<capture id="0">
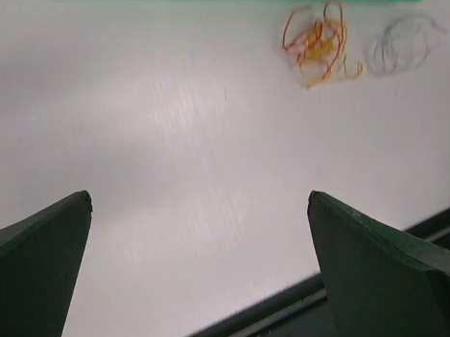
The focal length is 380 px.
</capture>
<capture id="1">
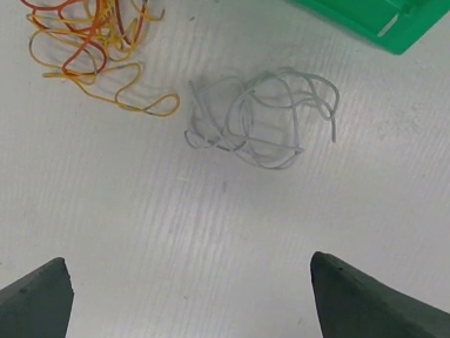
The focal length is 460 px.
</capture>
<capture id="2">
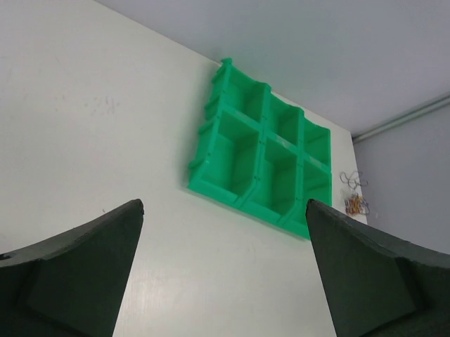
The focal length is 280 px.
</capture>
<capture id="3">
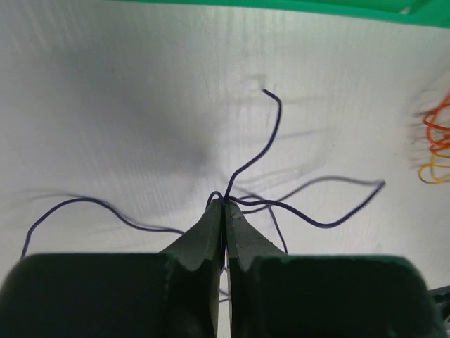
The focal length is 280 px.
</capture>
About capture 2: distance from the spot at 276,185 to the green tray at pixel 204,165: 9.5 inches
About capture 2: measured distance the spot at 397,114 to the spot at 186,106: 28.9 inches
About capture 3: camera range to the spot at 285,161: 6.5 inches
